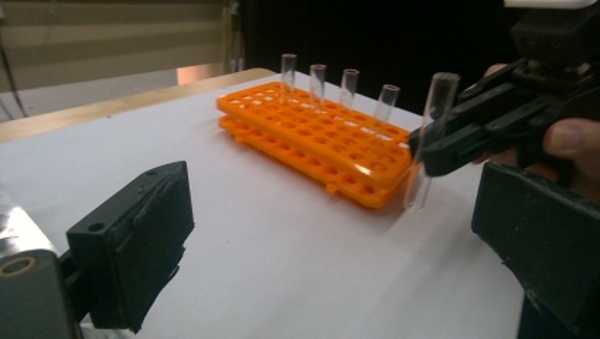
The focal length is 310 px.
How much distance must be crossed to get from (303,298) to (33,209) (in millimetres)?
245

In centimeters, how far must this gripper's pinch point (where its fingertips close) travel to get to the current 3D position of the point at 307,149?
21.2

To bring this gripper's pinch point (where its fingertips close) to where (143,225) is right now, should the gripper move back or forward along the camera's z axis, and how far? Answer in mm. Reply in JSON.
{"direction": "back", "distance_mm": 42}

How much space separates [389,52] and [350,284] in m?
1.092

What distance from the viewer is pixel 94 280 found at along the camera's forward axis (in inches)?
2.39

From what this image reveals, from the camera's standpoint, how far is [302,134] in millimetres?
347

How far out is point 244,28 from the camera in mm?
1469

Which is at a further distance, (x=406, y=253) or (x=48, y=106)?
(x=48, y=106)

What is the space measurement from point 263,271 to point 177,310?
0.216ft

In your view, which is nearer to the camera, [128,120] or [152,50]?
[128,120]

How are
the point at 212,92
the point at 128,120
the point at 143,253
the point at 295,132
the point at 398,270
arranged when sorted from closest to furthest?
the point at 143,253 → the point at 398,270 → the point at 295,132 → the point at 128,120 → the point at 212,92

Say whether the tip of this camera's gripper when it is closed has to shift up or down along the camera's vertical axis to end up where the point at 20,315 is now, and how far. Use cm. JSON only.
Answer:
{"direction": "down", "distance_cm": 2.0}

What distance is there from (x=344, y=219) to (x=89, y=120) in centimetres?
39.5

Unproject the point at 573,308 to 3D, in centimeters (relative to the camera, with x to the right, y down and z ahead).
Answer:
(5.9, 3.0, 6.5)

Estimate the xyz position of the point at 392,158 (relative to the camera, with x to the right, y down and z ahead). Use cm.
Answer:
(9.6, -1.1, 31.7)

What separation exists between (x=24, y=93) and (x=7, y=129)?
117.8 centimetres

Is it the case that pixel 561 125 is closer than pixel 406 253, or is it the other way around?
pixel 561 125

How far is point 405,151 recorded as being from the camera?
1.085 feet

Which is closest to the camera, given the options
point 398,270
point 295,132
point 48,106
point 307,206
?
point 398,270

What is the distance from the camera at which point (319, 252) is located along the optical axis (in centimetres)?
26.4

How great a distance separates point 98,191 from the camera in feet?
0.962

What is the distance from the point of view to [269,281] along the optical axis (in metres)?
0.234

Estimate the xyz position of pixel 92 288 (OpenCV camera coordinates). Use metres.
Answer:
(-0.042, 0.024, 0.061)

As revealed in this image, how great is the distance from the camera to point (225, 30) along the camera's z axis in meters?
1.802

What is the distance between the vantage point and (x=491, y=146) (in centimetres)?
19.7

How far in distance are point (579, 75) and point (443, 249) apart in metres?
0.167

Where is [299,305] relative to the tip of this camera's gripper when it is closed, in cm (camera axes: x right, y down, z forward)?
(-1.0, 9.6, 10.9)
